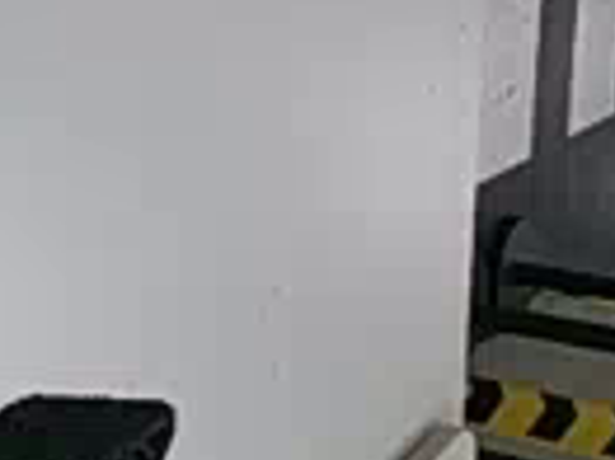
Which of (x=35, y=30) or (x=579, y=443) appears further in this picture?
(x=579, y=443)

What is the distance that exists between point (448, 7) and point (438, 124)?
68 mm

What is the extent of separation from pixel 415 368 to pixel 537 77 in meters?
2.351

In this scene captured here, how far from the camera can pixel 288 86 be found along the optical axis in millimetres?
451

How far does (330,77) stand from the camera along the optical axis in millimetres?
479

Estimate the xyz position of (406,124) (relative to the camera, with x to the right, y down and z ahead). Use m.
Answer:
(0.053, -0.057, 0.552)

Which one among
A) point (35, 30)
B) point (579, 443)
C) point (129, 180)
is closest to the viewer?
point (35, 30)

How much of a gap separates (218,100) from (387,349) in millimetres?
216

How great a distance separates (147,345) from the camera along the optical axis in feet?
1.334

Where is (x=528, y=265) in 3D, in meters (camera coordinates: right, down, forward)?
(0.609, 0.102, 2.809)

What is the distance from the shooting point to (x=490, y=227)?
2.718 metres

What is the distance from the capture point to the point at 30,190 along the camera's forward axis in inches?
13.54

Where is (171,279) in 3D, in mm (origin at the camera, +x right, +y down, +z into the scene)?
(-48, 17, 411)

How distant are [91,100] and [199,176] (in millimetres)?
66

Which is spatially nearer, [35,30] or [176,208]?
[35,30]

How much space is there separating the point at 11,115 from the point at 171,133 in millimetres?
73

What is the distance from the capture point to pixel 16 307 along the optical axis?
0.349 m

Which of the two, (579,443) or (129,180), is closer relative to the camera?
(129,180)

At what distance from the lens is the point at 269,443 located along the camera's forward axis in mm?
493

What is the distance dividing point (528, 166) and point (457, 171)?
2.326 metres

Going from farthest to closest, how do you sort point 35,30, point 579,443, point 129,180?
1. point 579,443
2. point 129,180
3. point 35,30

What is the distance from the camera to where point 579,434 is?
7.817 feet

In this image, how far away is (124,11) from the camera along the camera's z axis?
0.362 metres
